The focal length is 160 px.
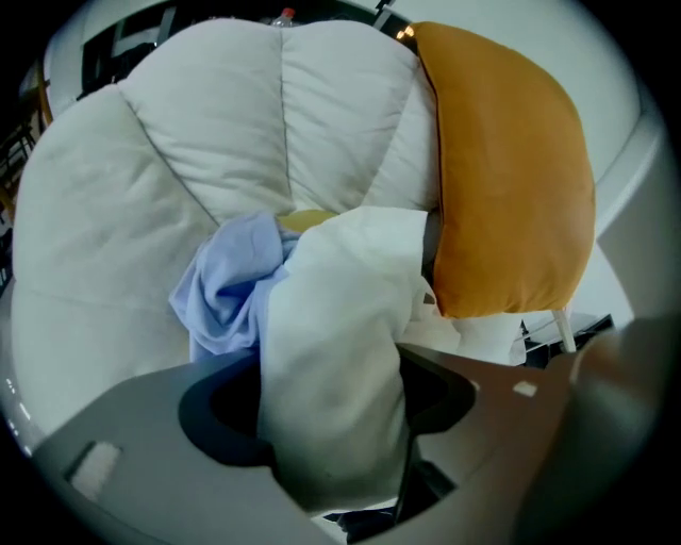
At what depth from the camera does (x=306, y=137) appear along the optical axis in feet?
0.624

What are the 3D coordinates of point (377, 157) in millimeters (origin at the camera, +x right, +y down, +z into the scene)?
(61, -184, 222)

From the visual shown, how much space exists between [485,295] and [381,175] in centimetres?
24.4

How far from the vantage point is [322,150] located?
0.205 metres

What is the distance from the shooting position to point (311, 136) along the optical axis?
18.9 cm

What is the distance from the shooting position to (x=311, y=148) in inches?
7.92

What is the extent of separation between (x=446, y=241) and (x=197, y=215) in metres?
0.308

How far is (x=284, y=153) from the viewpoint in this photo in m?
0.204

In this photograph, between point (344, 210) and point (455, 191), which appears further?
point (344, 210)

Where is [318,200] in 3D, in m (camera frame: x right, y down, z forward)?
(-0.035, -0.122, 0.262)

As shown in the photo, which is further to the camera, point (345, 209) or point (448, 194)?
point (345, 209)

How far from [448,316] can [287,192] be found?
1.058ft

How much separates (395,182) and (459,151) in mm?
116

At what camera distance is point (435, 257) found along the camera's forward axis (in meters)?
0.217

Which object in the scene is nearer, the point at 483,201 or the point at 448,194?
the point at 483,201

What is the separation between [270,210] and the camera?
0.215 metres

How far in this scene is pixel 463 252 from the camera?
178mm
